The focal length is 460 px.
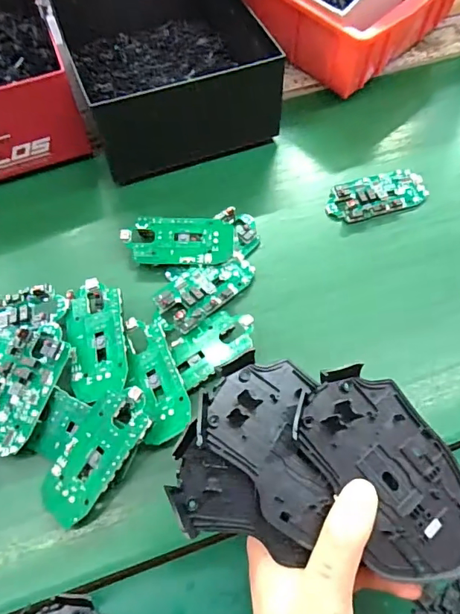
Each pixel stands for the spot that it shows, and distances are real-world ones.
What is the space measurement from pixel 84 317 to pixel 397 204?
30.3 cm

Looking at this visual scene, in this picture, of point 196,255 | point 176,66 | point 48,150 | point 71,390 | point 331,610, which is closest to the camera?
point 331,610

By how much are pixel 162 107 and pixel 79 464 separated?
0.355m

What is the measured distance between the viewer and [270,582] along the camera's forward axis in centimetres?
23.7

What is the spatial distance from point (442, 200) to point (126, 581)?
419mm

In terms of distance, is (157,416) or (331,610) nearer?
(331,610)

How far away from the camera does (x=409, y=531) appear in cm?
23.8

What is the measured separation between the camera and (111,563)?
31.0 cm

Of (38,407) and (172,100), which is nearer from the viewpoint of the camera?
(38,407)

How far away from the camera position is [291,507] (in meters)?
0.238

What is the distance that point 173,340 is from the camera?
1.244 feet

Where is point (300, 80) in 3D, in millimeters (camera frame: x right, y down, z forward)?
(82, -263, 538)

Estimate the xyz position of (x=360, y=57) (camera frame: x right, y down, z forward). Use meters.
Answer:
(0.132, -0.253, 0.469)

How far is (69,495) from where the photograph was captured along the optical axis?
1.035 feet

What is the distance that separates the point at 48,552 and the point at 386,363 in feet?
0.919

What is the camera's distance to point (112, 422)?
327 mm

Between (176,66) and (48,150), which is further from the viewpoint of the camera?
(176,66)

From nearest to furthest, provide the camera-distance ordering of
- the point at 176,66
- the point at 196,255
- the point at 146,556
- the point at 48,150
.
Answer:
the point at 146,556 < the point at 196,255 < the point at 48,150 < the point at 176,66

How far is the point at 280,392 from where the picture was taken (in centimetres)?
26.1

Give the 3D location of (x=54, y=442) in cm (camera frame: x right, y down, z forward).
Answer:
(-12.7, 9.9, 33.6)

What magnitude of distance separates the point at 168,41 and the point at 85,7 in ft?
0.331

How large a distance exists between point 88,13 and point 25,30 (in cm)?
7.5

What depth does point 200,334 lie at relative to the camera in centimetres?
37.4
